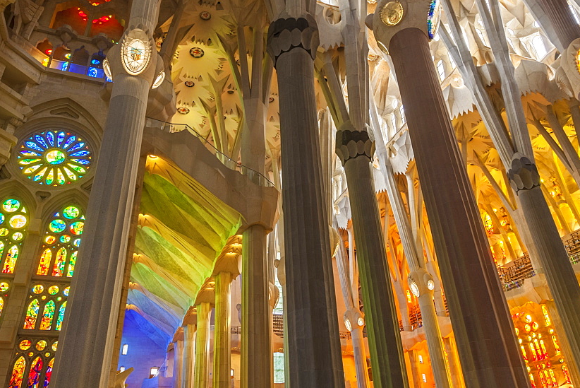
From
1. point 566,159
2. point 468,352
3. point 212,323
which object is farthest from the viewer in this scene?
point 212,323

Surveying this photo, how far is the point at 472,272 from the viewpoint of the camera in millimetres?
5558

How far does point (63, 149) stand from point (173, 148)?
175 inches

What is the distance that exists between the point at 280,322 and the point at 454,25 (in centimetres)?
1675

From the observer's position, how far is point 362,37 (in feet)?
42.1

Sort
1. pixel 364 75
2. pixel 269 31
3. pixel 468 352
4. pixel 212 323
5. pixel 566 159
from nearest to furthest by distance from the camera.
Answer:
pixel 468 352
pixel 269 31
pixel 364 75
pixel 566 159
pixel 212 323

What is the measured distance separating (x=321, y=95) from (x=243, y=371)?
1086 cm

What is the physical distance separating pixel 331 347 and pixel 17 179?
10434 millimetres

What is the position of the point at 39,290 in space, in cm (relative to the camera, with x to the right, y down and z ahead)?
(-672, 260, 1124)

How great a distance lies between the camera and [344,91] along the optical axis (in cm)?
1806

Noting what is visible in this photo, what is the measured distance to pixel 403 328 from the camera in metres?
22.7

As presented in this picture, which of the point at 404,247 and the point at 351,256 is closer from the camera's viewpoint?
the point at 404,247

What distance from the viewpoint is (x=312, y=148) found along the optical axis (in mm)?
7772

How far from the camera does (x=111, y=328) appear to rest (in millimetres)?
5990

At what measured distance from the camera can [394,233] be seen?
86.7 feet

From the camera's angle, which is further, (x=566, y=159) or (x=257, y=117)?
(x=566, y=159)

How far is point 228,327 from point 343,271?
10289mm

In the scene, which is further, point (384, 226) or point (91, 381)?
point (384, 226)

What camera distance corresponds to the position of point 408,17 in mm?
7171

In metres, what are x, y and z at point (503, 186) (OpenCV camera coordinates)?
(11.01, -0.41, 22.55)

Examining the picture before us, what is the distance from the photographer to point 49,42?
14082 mm

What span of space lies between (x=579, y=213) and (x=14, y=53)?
75.6 feet

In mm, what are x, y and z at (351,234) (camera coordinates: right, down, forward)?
(3236, 2118, 22704)
